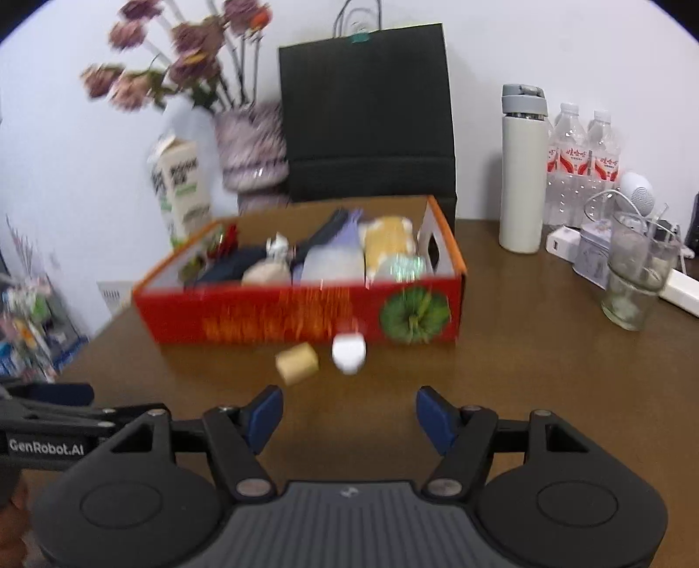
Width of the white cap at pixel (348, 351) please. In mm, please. 28 millimeters
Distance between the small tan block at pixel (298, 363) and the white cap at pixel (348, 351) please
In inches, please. 1.7 inches
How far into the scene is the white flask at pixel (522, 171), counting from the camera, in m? 0.346 meters
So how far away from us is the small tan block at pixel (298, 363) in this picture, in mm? 265 millimeters
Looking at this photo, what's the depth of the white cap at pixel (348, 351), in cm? 26.8 centimeters
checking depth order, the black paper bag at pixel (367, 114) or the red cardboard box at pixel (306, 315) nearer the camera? the red cardboard box
